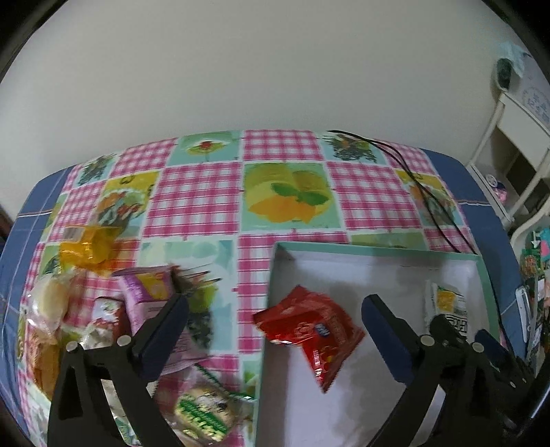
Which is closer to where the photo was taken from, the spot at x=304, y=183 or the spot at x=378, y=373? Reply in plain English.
Pretty sure it's the spot at x=378, y=373.
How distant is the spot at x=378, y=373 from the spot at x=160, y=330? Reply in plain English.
~18.5 centimeters
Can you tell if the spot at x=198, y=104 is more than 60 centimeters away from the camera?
No
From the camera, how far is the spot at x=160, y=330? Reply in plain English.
Looks like 7.4 centimeters.
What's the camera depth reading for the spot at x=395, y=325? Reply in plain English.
I'd estimate 7.6 centimeters.
